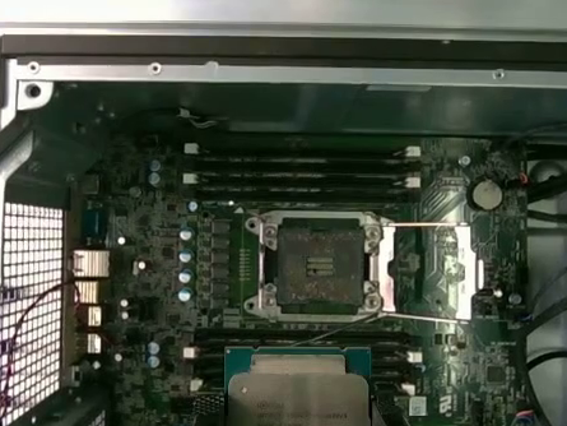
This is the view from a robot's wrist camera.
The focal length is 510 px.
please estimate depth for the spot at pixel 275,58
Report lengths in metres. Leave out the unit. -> 0.202
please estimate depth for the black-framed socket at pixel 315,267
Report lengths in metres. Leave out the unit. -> 0.347
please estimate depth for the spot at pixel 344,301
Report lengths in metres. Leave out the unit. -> 0.345
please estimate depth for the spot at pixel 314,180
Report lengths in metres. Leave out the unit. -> 0.349
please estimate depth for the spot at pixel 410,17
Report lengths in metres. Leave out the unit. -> 0.379
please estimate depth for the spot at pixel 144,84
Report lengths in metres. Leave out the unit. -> 0.210
